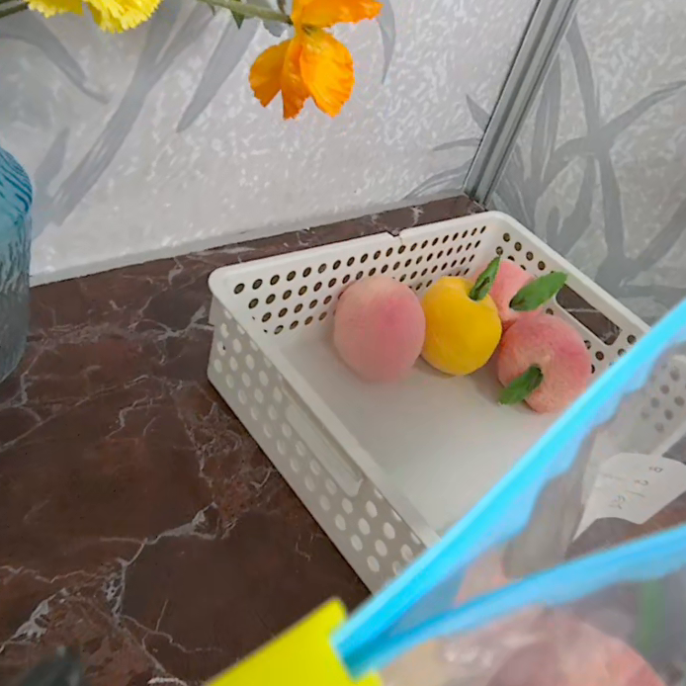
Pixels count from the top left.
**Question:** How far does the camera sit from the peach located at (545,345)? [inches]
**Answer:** 21.3 in.

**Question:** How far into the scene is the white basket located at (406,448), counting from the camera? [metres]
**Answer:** 0.482 m.

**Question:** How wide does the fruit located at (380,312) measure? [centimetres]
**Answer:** 7.0 cm.

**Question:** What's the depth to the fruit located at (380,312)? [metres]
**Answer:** 0.493 m.

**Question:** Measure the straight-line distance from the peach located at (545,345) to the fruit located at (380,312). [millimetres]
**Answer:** 145 mm.

